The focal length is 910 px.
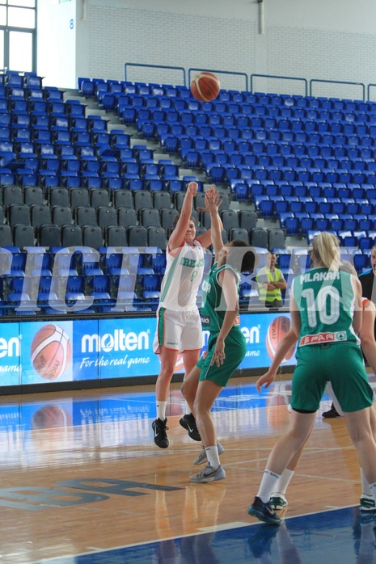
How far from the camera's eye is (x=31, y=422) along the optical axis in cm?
1071

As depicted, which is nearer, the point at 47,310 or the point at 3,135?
the point at 47,310

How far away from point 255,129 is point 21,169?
26.3 feet

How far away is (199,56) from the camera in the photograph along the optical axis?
90.0 feet

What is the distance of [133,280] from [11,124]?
603cm

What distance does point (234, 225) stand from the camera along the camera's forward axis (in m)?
19.8

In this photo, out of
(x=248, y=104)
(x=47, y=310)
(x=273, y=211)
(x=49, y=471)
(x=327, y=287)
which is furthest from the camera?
(x=248, y=104)

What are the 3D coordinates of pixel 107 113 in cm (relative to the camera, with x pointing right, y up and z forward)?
(-209, 440, 2388)

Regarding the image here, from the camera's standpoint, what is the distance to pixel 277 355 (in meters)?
5.87

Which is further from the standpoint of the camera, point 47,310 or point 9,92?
point 9,92

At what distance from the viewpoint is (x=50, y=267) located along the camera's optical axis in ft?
53.2

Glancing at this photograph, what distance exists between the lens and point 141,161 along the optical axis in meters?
21.4

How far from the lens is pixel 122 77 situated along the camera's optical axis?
85.7 ft

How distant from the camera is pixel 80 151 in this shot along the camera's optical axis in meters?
20.7

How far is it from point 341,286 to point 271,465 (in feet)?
3.88

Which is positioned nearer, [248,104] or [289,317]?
[289,317]

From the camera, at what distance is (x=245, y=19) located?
28.4 meters

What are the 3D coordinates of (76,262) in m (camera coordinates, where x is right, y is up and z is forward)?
(-2.04, 0.36, 16.69)

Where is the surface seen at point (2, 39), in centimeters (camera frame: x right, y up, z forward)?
(-534, 698, 2627)

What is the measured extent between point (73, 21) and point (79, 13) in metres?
0.29

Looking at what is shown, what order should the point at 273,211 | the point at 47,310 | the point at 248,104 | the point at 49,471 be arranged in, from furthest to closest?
the point at 248,104 > the point at 273,211 > the point at 47,310 > the point at 49,471

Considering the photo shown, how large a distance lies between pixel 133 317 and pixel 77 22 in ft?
44.7

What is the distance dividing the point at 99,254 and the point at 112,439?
760cm
